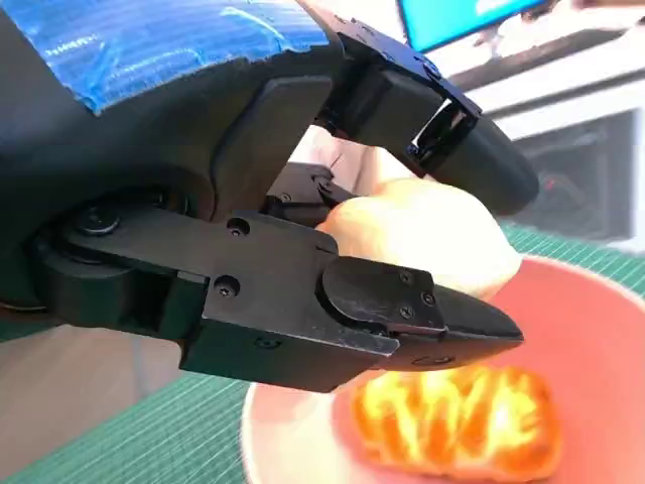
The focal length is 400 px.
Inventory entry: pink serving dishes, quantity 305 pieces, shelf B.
Question: Between the surface at (506, 393) and the surface at (323, 295), what's closest to the camera?
Answer: surface at (323, 295)

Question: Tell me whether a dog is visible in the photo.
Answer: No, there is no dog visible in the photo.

Question: How much is the distance from the surface at (133, 216) to the glazed bread seen at (458, 430) in millimeters? No need to be exact.
Answer: 186

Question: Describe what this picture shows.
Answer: A black robotic gripper holds a pale, rounded item above a pinkish dish containing an orange-brown, bread-like item, with a green ribbed surface beneath.

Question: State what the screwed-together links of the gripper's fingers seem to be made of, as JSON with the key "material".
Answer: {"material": "metal"}

Question: I'm trying to tell which is farther from the camera, the glazed bread seen at (458, 430) or the surface at (99, 220).
Answer: glazed bread seen at (458, 430)

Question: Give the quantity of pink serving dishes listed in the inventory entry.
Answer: The entry lists 305 pieces.

